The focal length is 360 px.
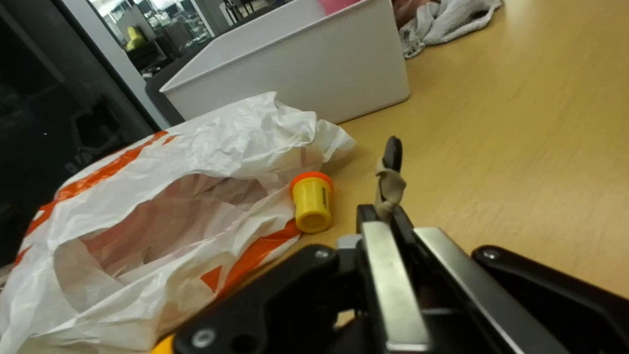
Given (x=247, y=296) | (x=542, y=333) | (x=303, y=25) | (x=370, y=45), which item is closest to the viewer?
(x=542, y=333)

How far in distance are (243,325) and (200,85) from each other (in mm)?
519

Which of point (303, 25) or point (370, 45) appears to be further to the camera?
point (303, 25)

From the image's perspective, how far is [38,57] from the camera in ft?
8.788

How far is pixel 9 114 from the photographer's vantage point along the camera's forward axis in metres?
2.519

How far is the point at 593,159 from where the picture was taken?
0.317m

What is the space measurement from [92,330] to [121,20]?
669.4 cm

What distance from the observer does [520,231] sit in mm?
293

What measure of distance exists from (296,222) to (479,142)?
0.221 metres

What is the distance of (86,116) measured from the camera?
2879 mm

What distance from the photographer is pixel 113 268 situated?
46.8 centimetres

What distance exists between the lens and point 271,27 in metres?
0.751

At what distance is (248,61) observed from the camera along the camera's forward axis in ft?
1.694

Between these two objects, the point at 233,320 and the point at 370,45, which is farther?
the point at 370,45

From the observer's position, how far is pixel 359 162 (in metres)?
0.474

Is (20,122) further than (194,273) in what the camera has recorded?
Yes

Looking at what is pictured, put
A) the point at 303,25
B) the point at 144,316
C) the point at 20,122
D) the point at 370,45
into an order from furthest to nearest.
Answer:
the point at 20,122 > the point at 303,25 > the point at 370,45 > the point at 144,316

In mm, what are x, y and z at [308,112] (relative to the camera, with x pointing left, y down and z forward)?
(10, -83, 450)

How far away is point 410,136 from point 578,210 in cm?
21.6

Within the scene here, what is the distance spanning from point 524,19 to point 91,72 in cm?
304.3

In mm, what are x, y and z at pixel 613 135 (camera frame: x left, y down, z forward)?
(-271, -40, 329)

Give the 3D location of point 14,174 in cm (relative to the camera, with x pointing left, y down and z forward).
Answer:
(210.0, -3.4, 250.7)

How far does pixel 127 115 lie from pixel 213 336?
3.224 m
